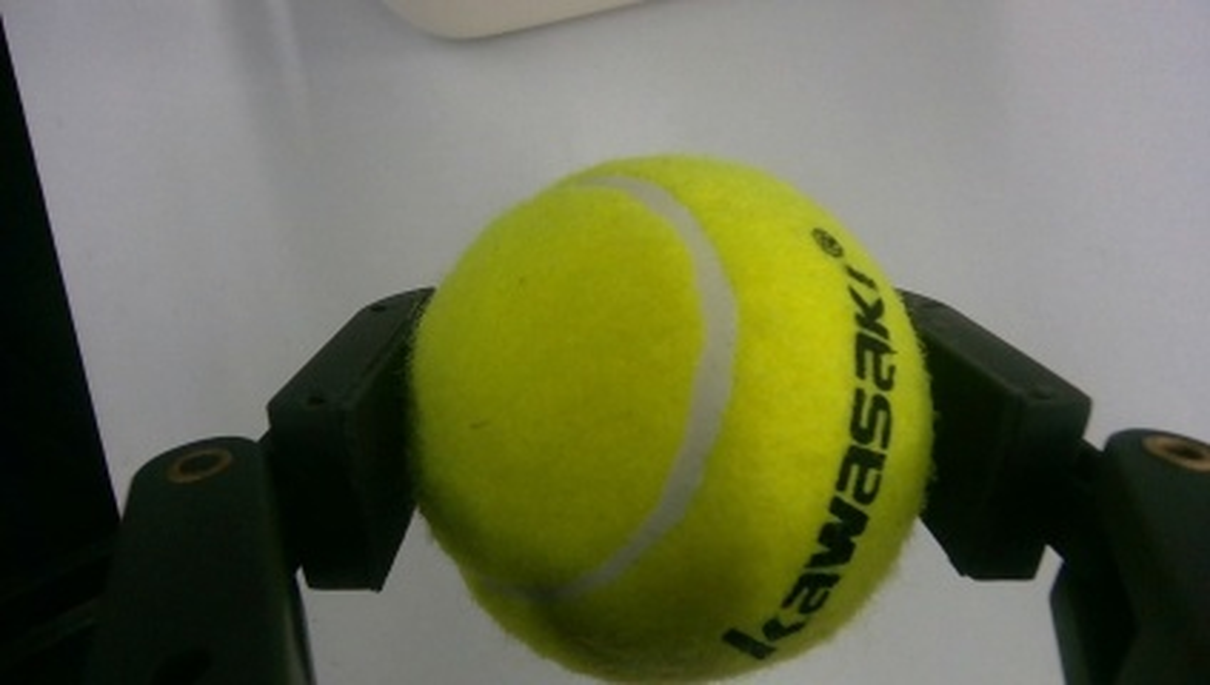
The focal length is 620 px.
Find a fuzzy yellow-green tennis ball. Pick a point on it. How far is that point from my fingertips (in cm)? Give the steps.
Where the fingertips would meet: pixel (653, 378), depth ≈ 11.2 cm
Fuzzy yellow-green tennis ball: pixel (669, 383), depth ≈ 6.4 cm
Forward = object depth - fingertip depth = 6.4 - 11.2 = -4.8 cm
Right of the fingertips ≈ -0.2 cm
Down from the fingertips ≈ -0.2 cm
Straight-line distance = sqrt(forward^2 + right^2 + down^2) = sqrt((-4.8)^2 + (-0.2)^2 + (-0.2)^2) = 4.8 cm
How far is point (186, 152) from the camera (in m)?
0.219
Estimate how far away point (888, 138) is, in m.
0.229
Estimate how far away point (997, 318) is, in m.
0.229
